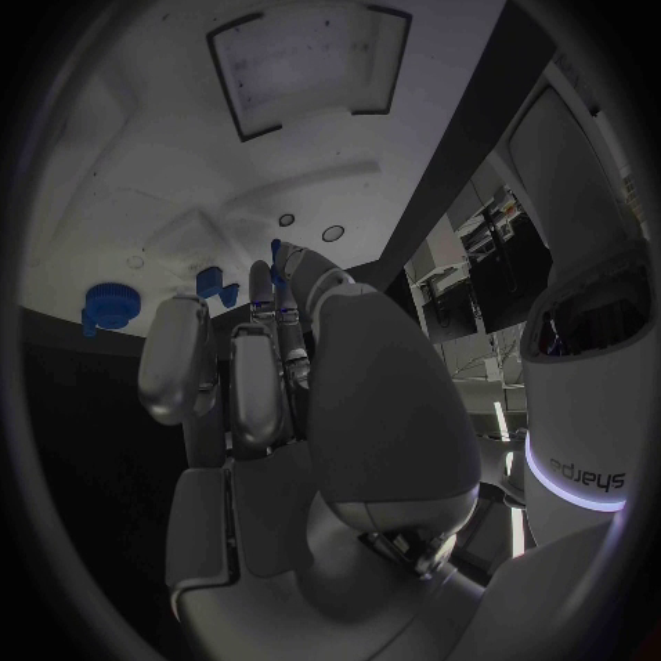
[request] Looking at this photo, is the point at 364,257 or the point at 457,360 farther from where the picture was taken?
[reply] the point at 457,360
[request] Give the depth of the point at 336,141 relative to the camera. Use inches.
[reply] 3.5 in
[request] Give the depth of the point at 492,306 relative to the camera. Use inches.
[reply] 33.5 in
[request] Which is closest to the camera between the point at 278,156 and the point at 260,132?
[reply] the point at 260,132
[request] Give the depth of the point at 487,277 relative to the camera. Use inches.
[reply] 34.1 in
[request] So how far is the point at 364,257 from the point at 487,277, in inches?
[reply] 42.9 in
